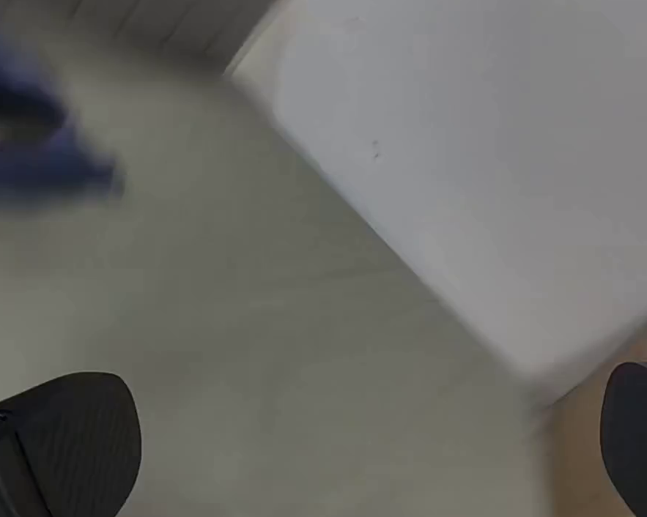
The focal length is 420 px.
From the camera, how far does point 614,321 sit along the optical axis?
3.081ft

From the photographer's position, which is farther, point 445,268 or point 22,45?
point 445,268

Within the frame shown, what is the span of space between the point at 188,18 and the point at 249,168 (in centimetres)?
54.9

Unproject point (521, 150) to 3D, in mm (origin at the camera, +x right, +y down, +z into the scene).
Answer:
(494, -258, 936)

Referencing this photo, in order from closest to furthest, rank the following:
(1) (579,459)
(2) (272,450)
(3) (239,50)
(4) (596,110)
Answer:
(2) (272,450) < (1) (579,459) < (4) (596,110) < (3) (239,50)

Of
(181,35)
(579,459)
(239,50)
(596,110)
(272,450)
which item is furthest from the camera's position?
(239,50)

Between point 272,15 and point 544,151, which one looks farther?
point 272,15

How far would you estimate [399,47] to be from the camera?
102.2 cm

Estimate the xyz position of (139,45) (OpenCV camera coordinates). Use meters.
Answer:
(-0.538, -0.572, 1.006)

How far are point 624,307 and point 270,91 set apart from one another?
122.0 centimetres

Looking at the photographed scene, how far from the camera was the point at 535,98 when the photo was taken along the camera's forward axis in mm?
885

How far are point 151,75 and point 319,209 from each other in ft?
2.07

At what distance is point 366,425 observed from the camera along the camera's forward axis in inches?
23.54

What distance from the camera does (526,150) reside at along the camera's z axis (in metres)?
0.93

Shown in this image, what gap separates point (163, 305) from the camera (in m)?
0.56

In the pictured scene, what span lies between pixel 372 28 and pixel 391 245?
62.0cm

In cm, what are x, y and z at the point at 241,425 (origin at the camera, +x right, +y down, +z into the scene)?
(-10.3, 20.8, 49.5)

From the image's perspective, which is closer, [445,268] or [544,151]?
[544,151]

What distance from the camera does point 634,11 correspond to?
70.2 centimetres

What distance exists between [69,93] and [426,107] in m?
0.89

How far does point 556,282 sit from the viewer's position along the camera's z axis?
0.99 meters

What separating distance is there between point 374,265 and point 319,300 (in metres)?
0.26

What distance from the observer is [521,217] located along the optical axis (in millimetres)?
977
